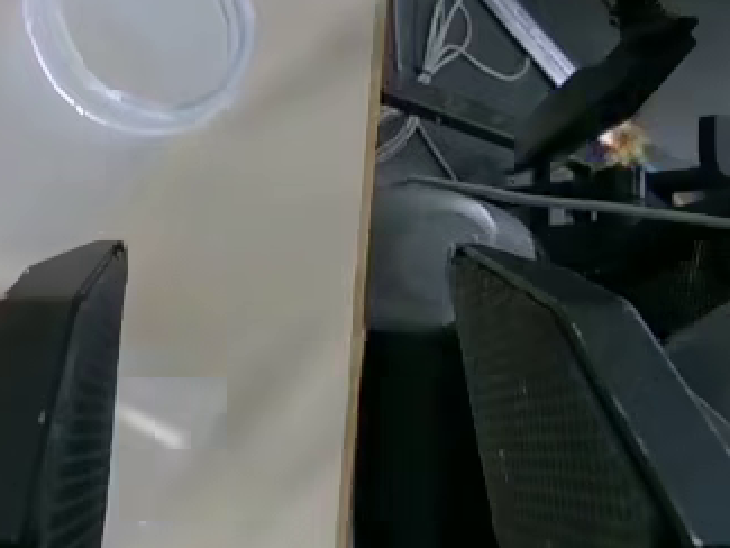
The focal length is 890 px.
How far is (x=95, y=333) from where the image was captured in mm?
80

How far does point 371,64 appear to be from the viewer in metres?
0.352

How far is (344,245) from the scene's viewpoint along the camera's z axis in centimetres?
33.6

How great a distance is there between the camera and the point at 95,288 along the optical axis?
0.267 feet

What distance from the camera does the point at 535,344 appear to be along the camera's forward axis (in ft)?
0.278

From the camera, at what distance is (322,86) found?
33.8 cm

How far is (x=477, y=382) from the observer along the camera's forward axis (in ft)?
0.338
